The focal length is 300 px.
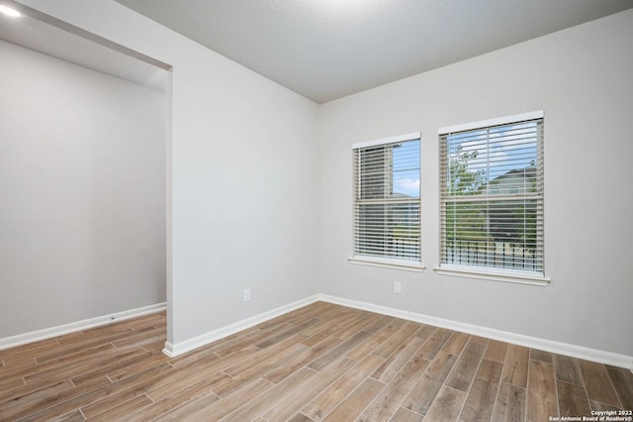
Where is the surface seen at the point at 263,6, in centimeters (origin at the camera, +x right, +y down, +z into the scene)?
(-40, -154, 227)

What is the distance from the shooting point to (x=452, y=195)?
10.5ft

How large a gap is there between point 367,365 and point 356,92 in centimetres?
311

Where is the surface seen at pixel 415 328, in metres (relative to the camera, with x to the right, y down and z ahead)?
(1.04, 1.23, 3.15)

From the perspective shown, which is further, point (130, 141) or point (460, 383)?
point (130, 141)

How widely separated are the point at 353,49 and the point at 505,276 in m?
2.57

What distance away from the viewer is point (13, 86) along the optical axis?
9.14ft

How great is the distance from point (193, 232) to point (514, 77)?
3297 mm

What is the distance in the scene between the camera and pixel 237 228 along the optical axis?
317cm

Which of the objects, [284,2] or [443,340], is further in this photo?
[443,340]

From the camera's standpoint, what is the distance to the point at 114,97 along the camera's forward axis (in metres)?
3.44

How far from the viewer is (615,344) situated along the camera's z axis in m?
2.37

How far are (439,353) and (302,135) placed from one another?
9.60ft

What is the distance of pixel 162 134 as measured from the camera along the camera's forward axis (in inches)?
153

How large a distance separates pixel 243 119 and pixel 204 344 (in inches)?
89.2

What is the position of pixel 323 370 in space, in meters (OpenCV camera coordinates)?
(0.06, 1.23, 2.32)

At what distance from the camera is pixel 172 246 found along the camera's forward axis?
260 cm

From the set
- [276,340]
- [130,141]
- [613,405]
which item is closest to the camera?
[613,405]

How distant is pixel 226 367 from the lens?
237 centimetres

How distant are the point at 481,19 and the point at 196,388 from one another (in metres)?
3.50

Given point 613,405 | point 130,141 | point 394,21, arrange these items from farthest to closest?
point 130,141 > point 394,21 > point 613,405

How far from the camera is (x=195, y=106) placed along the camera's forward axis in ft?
9.09

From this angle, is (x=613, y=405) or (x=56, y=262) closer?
(x=613, y=405)
